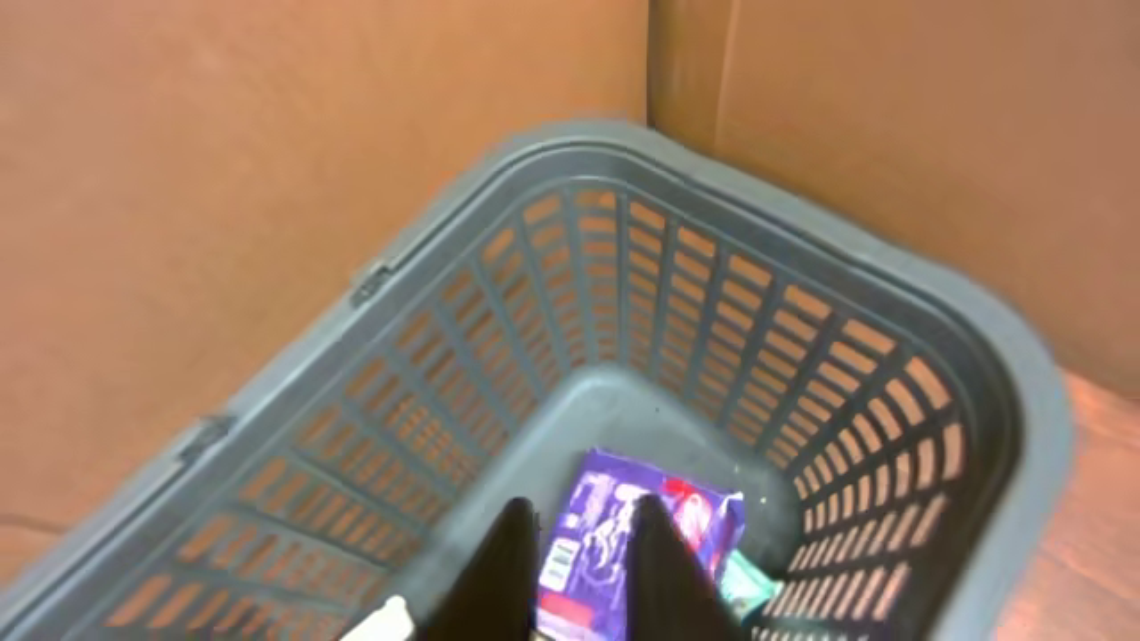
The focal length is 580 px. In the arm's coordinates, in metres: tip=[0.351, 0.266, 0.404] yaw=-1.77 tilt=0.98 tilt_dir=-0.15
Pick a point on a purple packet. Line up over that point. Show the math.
Purple packet: at (597, 543)
Where the gripper would land: (610, 622)
Offset right in the picture ≈ -0.008 m
Offset up in the picture ≈ 0.049 m
Picture right, in the arm's axes = (cos(yaw), sin(yaw)) = (cos(-1.77), sin(-1.77)) = (-0.198, -0.980)
Picture up, in the arm's axes = (-sin(yaw), cos(yaw)) = (0.980, -0.198)
Move = offset right · picture right + offset up · picture up = -0.008 · (-0.198, -0.980) + 0.049 · (0.980, -0.198) = (0.050, -0.002) m
New position = tip + move = (0.351, 0.266) + (0.050, -0.002) = (0.401, 0.264) m
Distance to move = √(0.050² + (-0.002)²) = 0.050 m
Lined up before the move (within 0.02 m)? 0.050 ≥ 0.02, so no
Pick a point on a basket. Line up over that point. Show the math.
Basket: at (998, 357)
Where the gripper would land: (610, 622)
Offset right in the picture ≈ 0.168 m
Offset up in the picture ≈ 0.090 m
Picture right, in the arm's axes = (cos(yaw), sin(yaw)) = (cos(-1.77), sin(-1.77)) = (-0.198, -0.980)
Picture up, in the arm's axes = (-sin(yaw), cos(yaw)) = (0.980, -0.198)
Move = offset right · picture right + offset up · picture up = 0.168 · (-0.198, -0.980) + 0.090 · (0.980, -0.198) = (0.055, -0.182) m
New position = tip + move = (0.351, 0.266) + (0.055, -0.182) = (0.406, 0.084) m
Distance to move = √(0.055² + (-0.182)²) = 0.190 m
Lined up before the move (within 0.02 m)? 0.190 ≥ 0.02, so no
